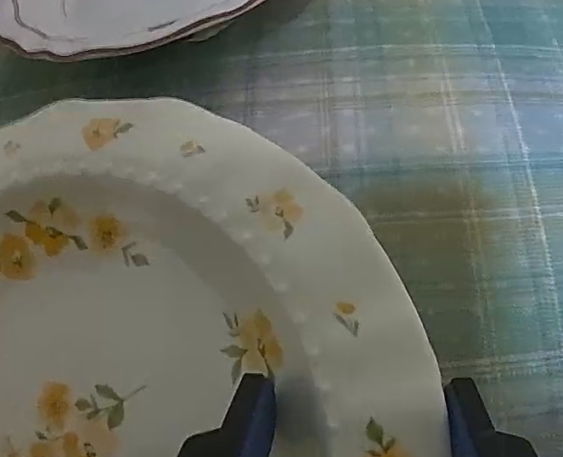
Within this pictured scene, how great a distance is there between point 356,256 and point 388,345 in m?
0.022

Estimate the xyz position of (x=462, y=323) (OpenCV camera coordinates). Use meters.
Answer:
(0.055, 0.029, 0.151)

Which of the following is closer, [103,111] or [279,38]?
[103,111]

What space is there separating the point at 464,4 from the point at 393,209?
0.367 feet

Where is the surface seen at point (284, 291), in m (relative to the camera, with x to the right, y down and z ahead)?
(0.001, 0.014, 0.117)

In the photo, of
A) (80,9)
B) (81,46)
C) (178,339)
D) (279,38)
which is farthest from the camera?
(80,9)

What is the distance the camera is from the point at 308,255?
0.393 feet

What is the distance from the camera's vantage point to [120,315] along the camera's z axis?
14.5cm

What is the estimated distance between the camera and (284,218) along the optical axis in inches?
4.92

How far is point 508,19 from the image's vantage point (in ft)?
0.669

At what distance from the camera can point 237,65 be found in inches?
8.17

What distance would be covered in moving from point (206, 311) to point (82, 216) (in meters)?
0.048

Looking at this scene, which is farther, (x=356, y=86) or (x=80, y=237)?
(x=356, y=86)

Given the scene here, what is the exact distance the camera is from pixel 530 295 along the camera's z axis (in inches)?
5.95

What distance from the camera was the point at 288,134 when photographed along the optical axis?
18.9 centimetres

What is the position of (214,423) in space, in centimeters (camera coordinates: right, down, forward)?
(-1.9, 5.0, 13.0)

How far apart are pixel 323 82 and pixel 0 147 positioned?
0.396ft

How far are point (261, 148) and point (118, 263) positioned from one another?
2.13 inches

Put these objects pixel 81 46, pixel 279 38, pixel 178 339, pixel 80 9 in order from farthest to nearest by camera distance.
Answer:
pixel 80 9 → pixel 279 38 → pixel 81 46 → pixel 178 339

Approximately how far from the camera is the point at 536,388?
0.455ft

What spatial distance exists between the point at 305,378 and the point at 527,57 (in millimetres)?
165

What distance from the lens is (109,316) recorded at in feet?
0.477

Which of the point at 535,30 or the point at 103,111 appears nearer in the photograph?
the point at 103,111
